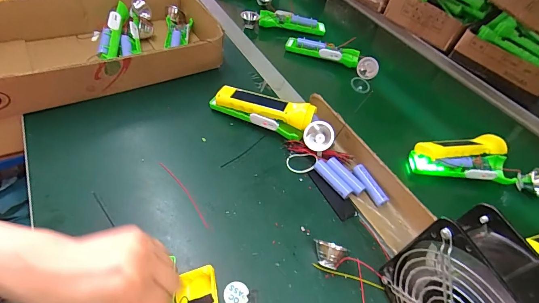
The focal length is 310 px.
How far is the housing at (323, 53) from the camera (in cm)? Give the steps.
Edges: (286, 41), (359, 60)
Real size ~ 16.7 cm
Size in pixels = sqrt((359 - 286)**2 + (60 - 41)**2) = 75 px
Depth = focal length * real size / size in pixels = 310 * 16.7 / 75 = 69.0 cm
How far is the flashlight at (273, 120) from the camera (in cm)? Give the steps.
Edges: (218, 90), (335, 138)
Real size ~ 20.5 cm
Size in pixels = sqrt((335 - 218)**2 + (138 - 90)**2) = 126 px
Depth = focal length * real size / size in pixels = 310 * 20.5 / 126 = 50.4 cm
